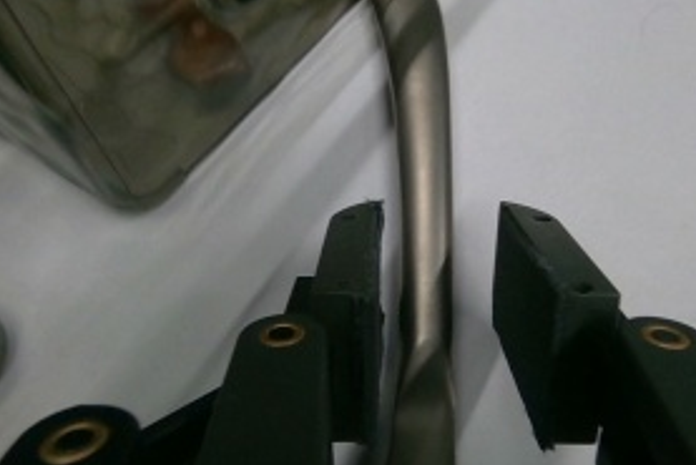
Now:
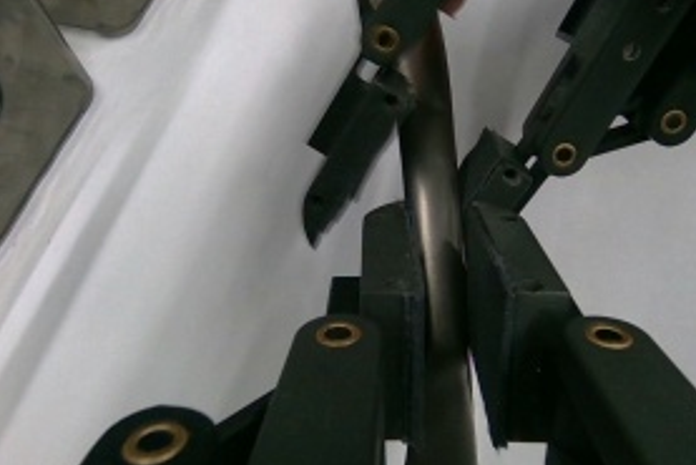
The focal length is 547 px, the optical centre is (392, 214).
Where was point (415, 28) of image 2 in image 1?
moved
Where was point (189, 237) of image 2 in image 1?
[553, 67]
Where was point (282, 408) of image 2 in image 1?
on the gripper
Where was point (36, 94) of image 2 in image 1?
out of view
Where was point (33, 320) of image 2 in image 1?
[375, 93]
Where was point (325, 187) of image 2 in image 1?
moved
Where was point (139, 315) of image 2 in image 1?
[494, 126]
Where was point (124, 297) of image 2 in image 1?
[477, 103]
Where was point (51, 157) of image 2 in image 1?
out of view
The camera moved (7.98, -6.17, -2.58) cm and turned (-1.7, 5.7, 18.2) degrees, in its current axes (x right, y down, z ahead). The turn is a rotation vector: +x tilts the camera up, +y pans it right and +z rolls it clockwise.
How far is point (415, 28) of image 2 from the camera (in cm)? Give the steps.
Same point in image 1: it moved, so can't triangulate
Estimated depth ≈ 9.3 cm
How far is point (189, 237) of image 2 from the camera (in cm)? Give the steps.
Same point in image 1: (553, 67)
Lens distortion: small
Corrected for the turn = (553, 67) rotated by (1.7, -5.7, -18.2) degrees = (442, 19)
Shift in x = 442 - 189 = 253 px
Pixels from centre = 442 - 392 = 50 px
Depth = (focal length * move right - pixels from centre * move ahead) / shift = (547 * 7.98 - 50 * (-2.58)) / 253 = (4365.06 - (-129)) / 253 = 4494.06 / 253 = 17.8 cm
